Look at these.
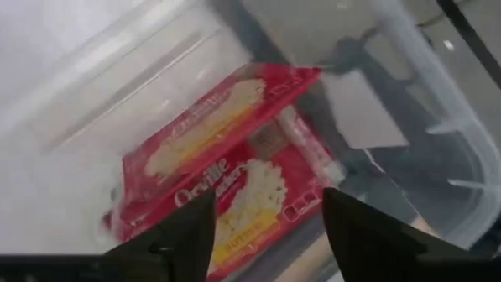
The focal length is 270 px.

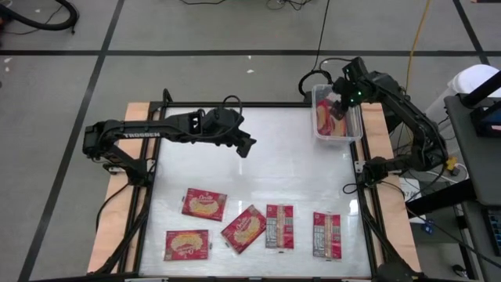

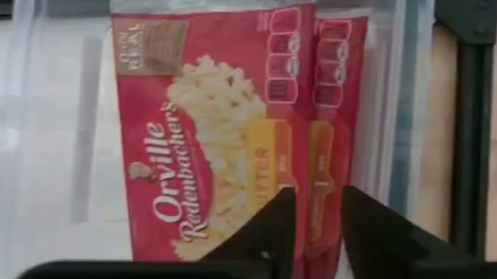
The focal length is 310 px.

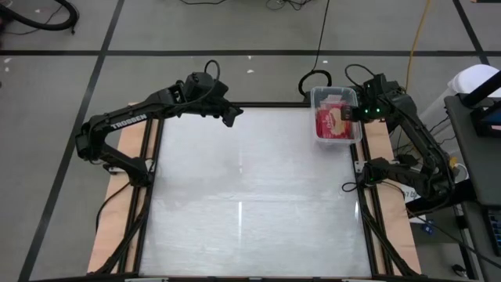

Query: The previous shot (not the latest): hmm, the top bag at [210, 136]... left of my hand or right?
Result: left
